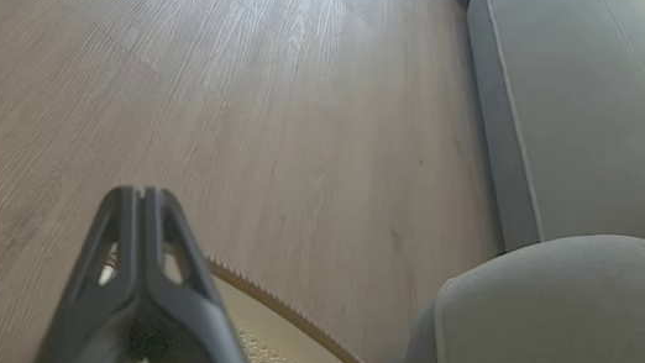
Which is farther away in this picture, the spot at pixel x=363, y=24 or the spot at pixel x=260, y=41?
1: the spot at pixel x=260, y=41
2: the spot at pixel x=363, y=24
=> 2
farther from camera: the spot at pixel x=436, y=315 or the spot at pixel x=418, y=306?
1: the spot at pixel x=436, y=315
2: the spot at pixel x=418, y=306
=> 2
How far back from the lens is the spot at pixel x=601, y=359?
1: 603 mm
2: 314 mm
=> 1
What's the distance to the spot at pixel x=242, y=242 from the camera position?
1: 1418 mm
2: 755 mm
=> 2
What's the range from the camera to the spot at pixel x=231, y=177?
1: 403 mm
2: 803 mm
=> 2
Estimate the distance that separates the spot at pixel x=436, y=315 and the spot at pixel x=242, y=242.
1: 234 mm
2: 129 mm
=> 1
